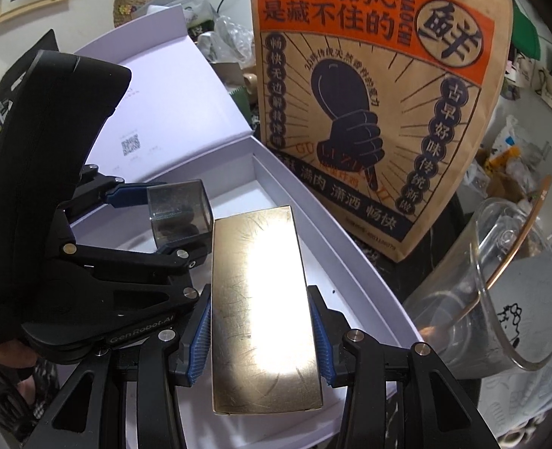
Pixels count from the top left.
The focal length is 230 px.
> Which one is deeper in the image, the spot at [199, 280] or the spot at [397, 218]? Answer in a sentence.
The farther one is the spot at [199, 280].
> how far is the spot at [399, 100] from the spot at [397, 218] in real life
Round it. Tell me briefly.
Roughly 8 cm in a straight line.
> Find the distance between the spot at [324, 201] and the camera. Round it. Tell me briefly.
20 cm, roughly.
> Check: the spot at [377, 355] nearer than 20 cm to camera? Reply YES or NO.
YES.
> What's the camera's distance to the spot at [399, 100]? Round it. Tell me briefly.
Looks like 10 cm.
